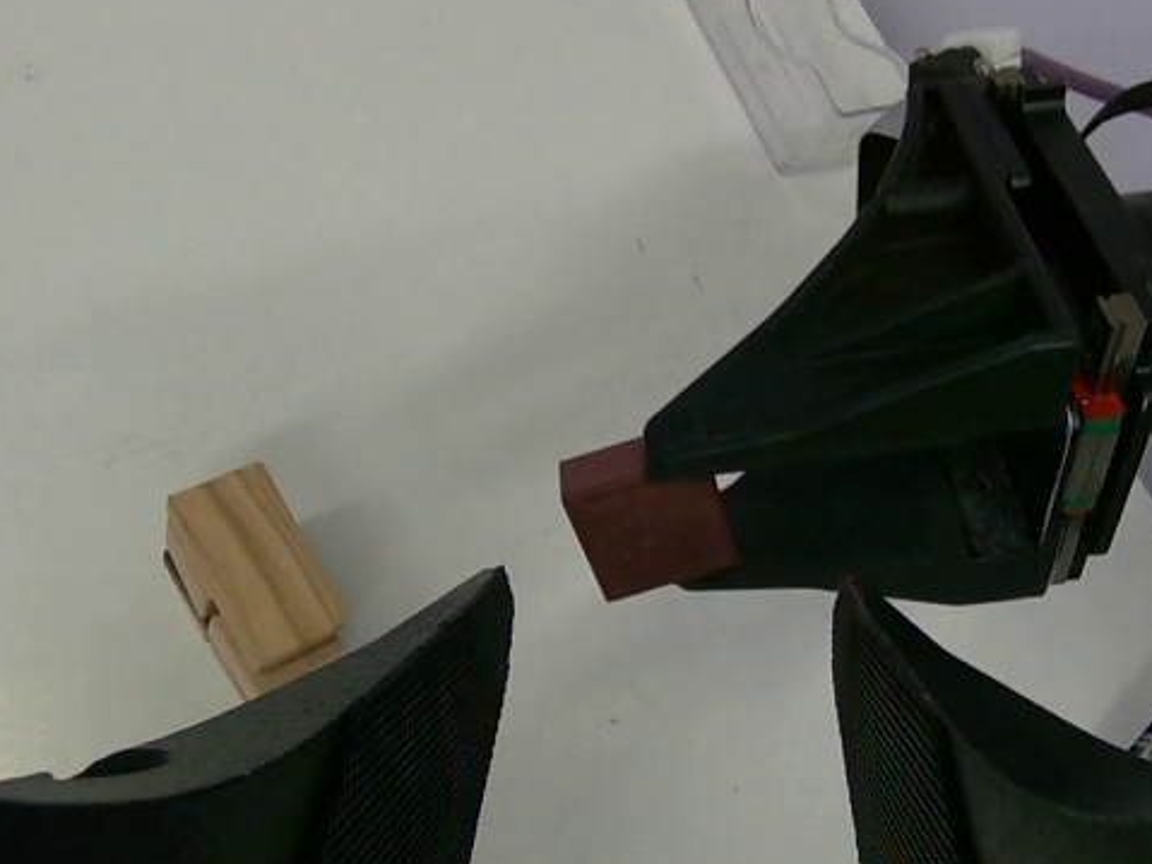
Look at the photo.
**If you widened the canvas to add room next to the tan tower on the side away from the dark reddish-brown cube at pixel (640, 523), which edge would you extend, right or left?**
left

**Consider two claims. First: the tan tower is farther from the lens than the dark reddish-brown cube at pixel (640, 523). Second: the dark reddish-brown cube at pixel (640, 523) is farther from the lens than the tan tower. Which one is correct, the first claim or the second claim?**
the first claim

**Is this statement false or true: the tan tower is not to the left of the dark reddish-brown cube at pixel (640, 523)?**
false

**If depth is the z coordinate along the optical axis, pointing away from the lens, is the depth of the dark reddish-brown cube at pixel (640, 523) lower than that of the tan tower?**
yes

